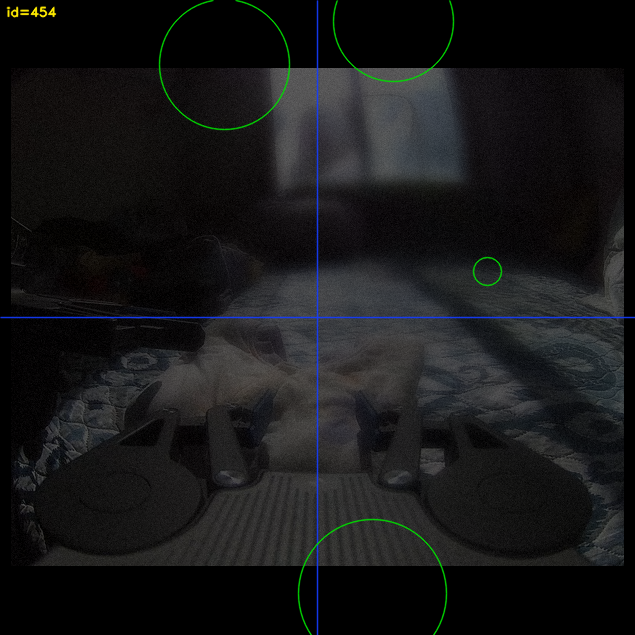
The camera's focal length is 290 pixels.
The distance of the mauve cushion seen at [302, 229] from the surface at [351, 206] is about 450 millimeters.
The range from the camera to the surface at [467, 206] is 1405 millimeters.
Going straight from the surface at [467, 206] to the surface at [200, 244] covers 1505 millimeters.
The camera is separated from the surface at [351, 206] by 1539 millimeters.
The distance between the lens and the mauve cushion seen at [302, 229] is 1271 millimeters.
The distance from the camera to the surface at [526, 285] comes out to 701 millimeters.
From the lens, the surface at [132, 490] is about 44 millimeters away.
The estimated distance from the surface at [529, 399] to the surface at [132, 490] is 335 millimeters.
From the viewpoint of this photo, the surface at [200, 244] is 622 millimeters away.
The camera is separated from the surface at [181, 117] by 1807 millimeters.
